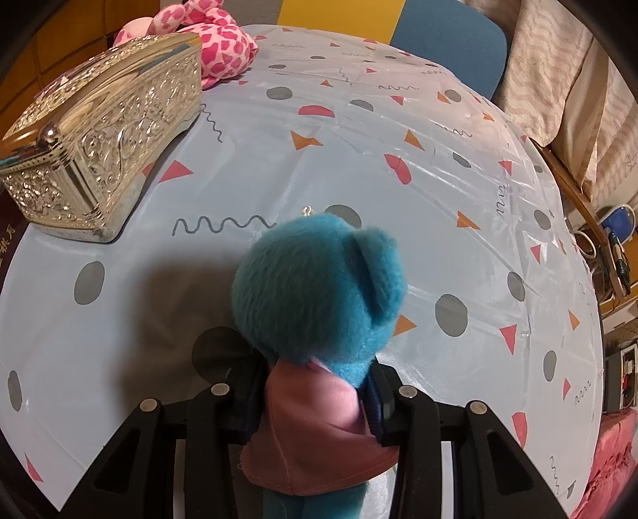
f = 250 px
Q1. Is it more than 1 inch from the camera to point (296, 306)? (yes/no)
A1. Yes.

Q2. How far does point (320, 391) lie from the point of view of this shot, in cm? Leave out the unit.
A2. 7.7

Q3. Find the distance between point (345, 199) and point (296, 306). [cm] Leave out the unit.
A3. 12.1

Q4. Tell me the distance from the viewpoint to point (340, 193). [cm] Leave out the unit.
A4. 17.4

